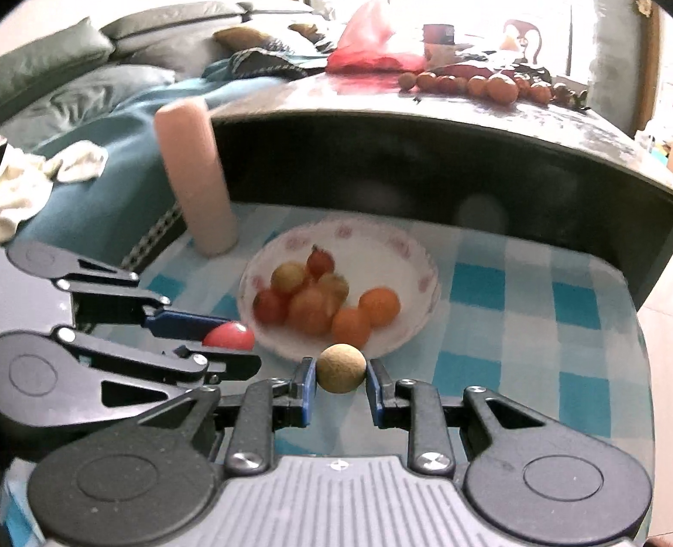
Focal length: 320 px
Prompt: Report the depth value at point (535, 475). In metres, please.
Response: About 0.042 metres.

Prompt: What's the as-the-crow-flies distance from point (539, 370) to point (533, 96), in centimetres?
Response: About 44.9 centimetres.

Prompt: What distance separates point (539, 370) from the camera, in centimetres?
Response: About 21.1 centimetres.

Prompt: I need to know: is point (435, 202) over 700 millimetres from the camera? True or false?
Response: False.

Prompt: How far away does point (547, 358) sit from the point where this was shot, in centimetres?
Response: About 21.7 centimetres.

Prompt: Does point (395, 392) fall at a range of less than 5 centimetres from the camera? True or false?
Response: False.

